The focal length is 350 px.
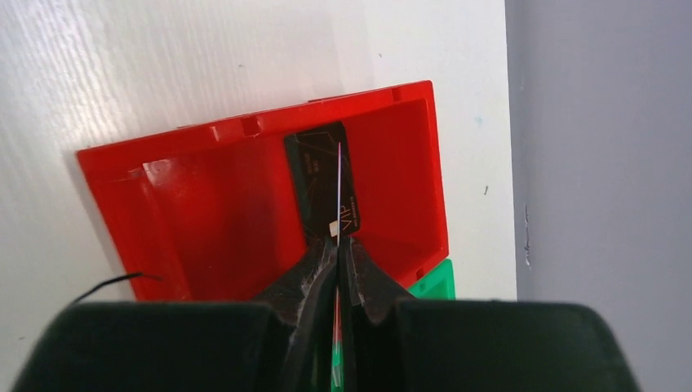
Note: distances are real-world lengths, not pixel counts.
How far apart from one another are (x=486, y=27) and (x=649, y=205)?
0.27 metres

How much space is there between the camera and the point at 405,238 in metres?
0.25

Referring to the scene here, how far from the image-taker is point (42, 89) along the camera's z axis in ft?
0.51

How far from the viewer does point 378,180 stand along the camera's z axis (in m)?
0.26

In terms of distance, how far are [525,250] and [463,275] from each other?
173mm

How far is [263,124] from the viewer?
143mm

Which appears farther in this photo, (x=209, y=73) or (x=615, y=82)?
(x=615, y=82)

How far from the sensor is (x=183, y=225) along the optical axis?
19.8 cm

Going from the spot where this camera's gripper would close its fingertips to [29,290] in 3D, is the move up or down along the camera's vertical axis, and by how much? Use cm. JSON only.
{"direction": "down", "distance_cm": 2.6}

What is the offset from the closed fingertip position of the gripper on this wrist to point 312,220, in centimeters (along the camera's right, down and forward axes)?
(-2.0, 0.0, 10.7)

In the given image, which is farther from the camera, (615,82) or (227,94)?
(615,82)

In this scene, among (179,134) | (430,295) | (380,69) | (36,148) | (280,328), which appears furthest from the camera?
(380,69)

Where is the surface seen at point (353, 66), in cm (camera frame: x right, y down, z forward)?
(0.8, -9.8, 27.1)

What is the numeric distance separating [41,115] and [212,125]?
0.09 m

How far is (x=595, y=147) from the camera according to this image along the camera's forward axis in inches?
16.55

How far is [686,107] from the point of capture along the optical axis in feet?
1.15

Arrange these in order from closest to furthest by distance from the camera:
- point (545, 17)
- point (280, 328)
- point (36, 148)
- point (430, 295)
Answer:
point (280, 328), point (36, 148), point (430, 295), point (545, 17)

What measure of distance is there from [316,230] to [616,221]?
1.281 feet

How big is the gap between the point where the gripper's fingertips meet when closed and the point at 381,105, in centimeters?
7.8

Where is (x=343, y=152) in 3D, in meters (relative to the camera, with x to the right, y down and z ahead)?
(0.000, -0.032, 0.266)

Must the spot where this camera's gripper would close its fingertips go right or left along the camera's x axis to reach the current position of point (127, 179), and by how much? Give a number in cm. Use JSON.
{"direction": "left", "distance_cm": 8.6}

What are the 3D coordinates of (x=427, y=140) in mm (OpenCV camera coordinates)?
(52, -33, 216)

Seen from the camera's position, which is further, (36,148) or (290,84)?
(290,84)

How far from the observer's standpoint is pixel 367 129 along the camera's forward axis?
24.7cm

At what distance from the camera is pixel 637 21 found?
0.36 metres

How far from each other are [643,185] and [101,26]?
1.688 feet

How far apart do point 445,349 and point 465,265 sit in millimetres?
412
